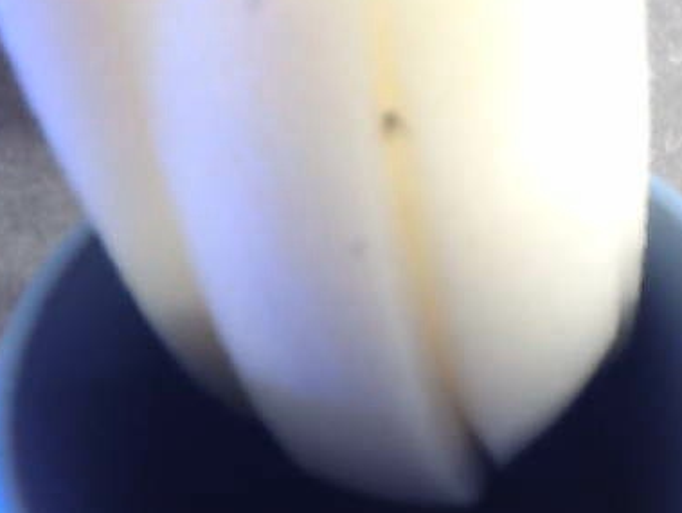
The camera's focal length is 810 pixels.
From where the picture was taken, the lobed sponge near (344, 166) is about 7 centimeters away.
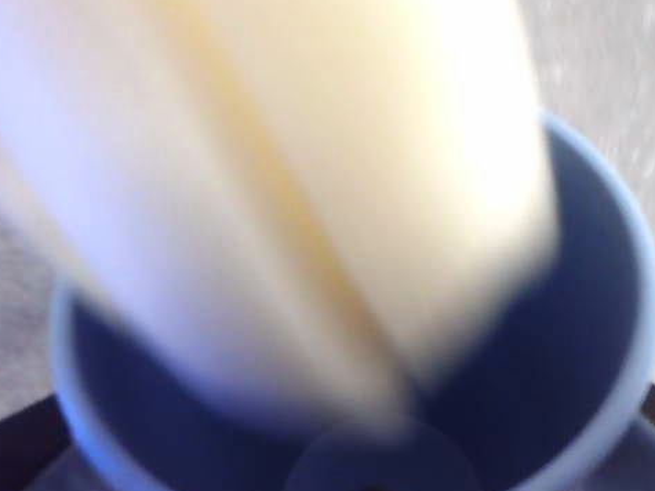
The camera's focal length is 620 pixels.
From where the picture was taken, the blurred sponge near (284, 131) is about 8 centimeters away.
